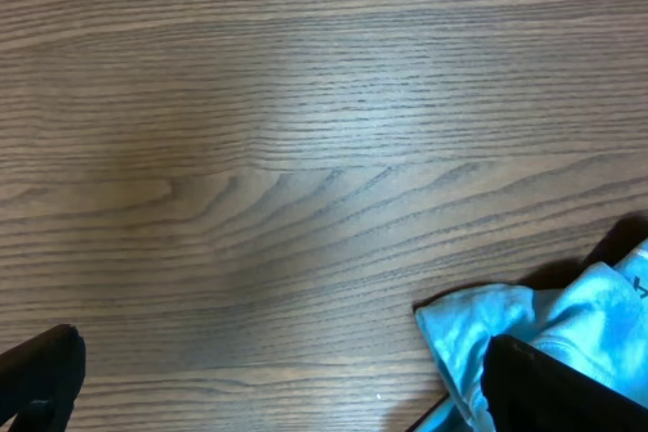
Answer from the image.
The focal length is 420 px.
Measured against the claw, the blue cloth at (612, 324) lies right.
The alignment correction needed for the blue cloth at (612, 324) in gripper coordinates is 18.0 cm to the right and 8.9 cm down.
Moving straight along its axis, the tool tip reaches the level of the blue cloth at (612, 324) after 10.4 cm.
